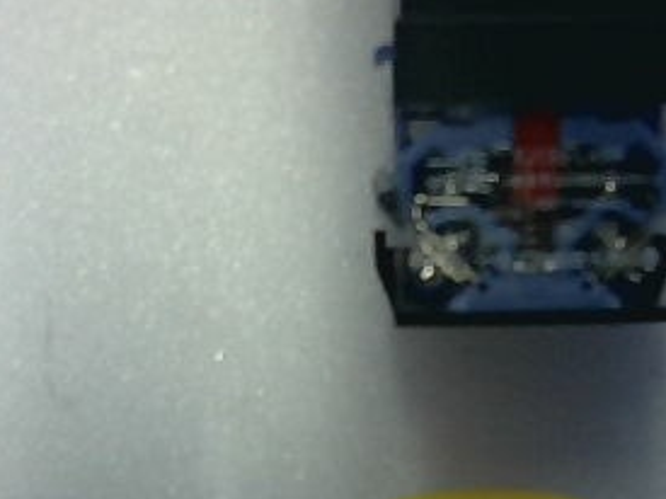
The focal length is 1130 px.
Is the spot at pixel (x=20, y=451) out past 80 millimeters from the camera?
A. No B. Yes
B. Yes
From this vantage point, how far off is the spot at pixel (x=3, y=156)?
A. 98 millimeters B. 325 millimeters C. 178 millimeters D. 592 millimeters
C. 178 millimeters
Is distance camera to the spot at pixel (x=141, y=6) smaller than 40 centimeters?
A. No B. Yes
B. Yes
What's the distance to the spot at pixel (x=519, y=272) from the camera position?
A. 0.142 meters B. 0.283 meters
A. 0.142 meters
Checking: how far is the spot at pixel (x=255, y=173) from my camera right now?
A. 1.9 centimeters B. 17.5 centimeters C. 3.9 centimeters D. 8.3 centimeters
B. 17.5 centimeters
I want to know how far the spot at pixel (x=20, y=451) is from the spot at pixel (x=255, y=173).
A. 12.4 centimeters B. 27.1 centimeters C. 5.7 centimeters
C. 5.7 centimeters
